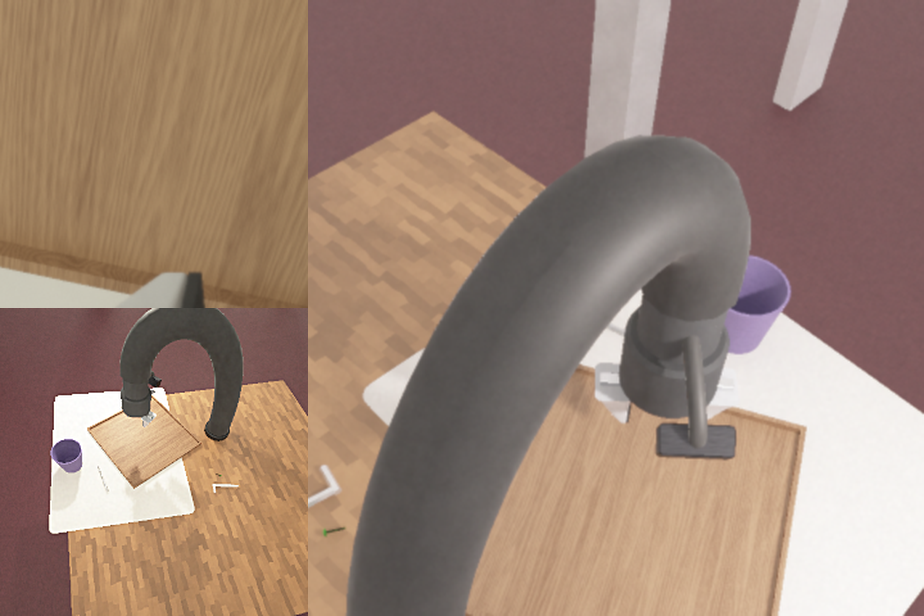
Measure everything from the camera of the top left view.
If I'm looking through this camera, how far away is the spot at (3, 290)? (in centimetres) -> roughly 28.9 cm
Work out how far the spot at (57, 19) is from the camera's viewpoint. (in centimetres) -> roughly 21.9 cm
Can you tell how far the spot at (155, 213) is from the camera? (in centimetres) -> roughly 25.1 cm
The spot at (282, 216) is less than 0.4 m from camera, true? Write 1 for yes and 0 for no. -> 1
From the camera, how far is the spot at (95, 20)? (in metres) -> roughly 0.216 m
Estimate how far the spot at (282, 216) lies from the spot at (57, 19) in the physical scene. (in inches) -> roughly 4.3 in
